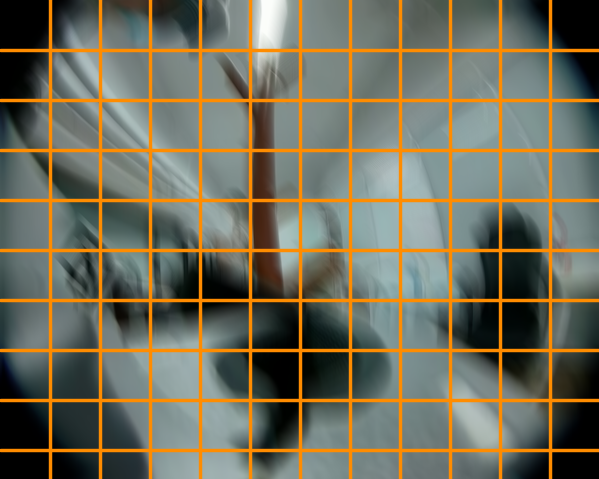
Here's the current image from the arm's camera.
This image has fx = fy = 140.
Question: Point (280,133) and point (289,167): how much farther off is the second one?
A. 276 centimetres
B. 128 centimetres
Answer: B.

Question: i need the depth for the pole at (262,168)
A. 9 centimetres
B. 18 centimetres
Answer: B.

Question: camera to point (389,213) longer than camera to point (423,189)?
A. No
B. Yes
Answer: B.

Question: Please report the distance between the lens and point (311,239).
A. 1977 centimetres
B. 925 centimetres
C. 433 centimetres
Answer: C.

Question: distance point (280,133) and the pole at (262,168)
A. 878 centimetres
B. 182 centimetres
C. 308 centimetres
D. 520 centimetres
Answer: C.

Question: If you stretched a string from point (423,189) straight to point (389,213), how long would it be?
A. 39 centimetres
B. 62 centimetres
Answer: B.

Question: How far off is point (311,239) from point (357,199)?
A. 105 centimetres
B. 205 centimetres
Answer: B.

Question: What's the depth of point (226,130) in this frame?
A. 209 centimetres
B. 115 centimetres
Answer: A.

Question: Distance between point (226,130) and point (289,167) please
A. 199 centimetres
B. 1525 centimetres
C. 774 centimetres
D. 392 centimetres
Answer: A.

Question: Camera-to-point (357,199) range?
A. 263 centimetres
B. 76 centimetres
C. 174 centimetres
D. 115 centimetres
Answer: A.

